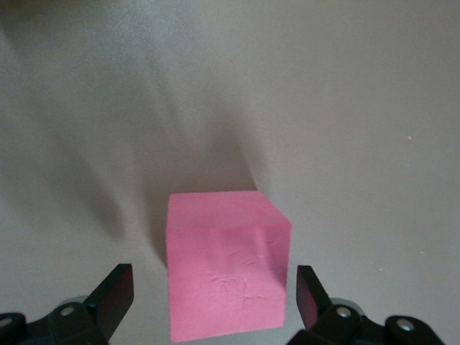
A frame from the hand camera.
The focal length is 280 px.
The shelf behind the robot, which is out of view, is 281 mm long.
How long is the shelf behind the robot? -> 281 mm
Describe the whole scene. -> A pink block sits on a plain grey surface, between and just beyond the two dark fingers of a gripper. Soft shadows spread across the surface behind the block and towards the left. The rest of the surface is mostly bare, apart from a few tiny pale specks.
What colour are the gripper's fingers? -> The gripper's fingers are mostly black.
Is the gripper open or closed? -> The gripper is open, with a wide gap between its two fingers.
